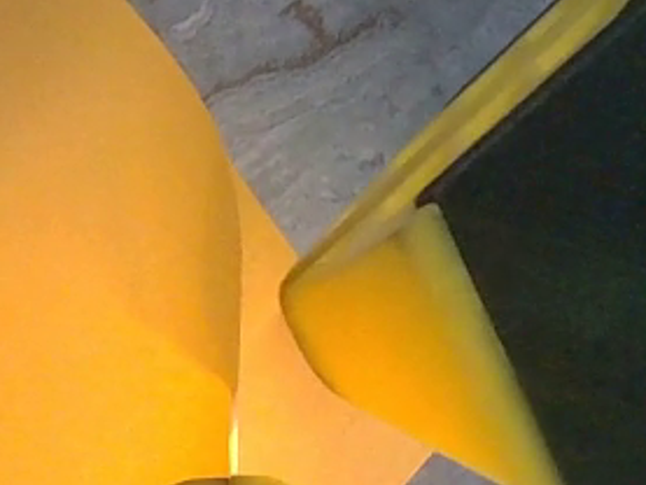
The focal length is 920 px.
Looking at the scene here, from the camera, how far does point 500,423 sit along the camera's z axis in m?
0.100

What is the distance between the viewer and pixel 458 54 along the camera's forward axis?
16.7 centimetres

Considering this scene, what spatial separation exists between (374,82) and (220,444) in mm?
65

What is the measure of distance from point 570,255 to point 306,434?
0.226 feet

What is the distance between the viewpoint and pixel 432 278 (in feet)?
0.311

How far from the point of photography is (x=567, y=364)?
0.095 m

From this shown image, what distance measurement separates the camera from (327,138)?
0.498 ft

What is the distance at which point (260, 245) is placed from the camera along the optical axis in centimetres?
14.4

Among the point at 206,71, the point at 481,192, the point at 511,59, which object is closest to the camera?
the point at 481,192

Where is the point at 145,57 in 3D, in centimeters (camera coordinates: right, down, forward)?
(-2.7, -2.8, 13.5)

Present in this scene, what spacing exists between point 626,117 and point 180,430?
8.1 cm

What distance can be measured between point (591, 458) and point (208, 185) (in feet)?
0.225

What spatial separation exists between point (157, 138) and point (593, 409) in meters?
0.073

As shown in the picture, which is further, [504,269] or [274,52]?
[274,52]

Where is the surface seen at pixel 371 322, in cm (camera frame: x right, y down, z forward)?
(0.5, 0.9, 10.8)

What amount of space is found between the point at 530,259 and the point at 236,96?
66 mm

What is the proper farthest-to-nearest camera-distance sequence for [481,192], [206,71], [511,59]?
[206,71]
[511,59]
[481,192]

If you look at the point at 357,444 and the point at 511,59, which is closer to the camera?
the point at 511,59

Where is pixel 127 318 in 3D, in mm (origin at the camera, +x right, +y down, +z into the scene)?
(-29, 11, 133)

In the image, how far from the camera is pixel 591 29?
0.295 ft

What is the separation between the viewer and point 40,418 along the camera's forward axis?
0.411 feet

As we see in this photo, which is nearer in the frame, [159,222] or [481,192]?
[481,192]

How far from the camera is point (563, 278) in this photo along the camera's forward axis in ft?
0.301
